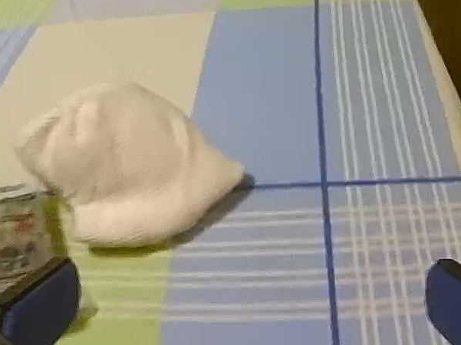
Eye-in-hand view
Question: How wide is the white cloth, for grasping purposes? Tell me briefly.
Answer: Something like 7.4 cm.

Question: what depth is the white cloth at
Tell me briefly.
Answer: Around 27.5 cm.

